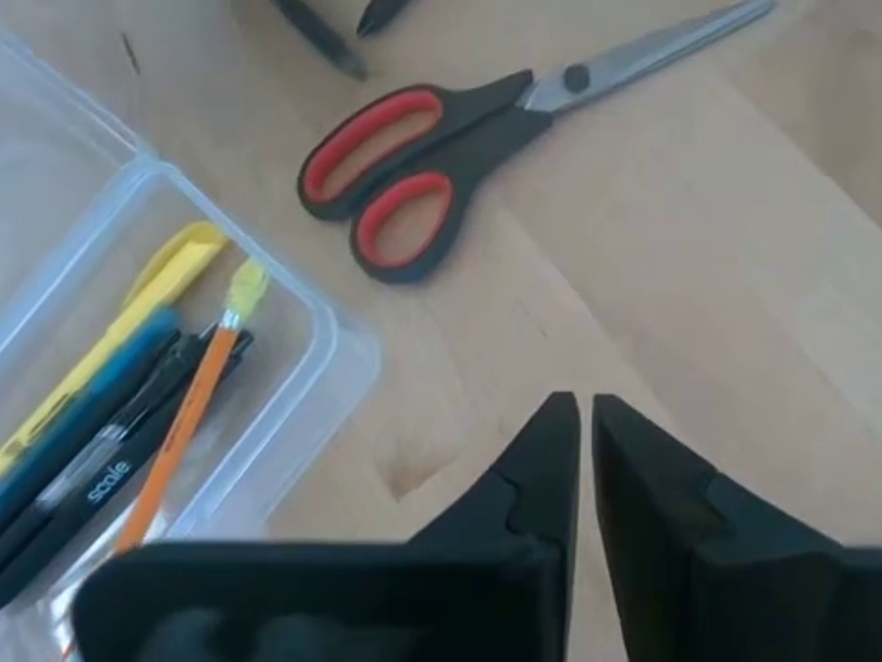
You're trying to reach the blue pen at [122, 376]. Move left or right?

left

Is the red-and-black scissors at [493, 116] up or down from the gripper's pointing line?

up

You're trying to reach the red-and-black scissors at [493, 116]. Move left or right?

left

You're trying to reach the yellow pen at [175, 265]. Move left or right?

left

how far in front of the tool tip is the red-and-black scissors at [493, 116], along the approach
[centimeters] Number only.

14.1

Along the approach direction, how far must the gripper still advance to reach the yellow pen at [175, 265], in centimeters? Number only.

13.4

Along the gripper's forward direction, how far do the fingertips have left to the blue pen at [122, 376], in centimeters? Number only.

10.9

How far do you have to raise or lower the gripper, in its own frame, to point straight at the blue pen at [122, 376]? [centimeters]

down 4.0

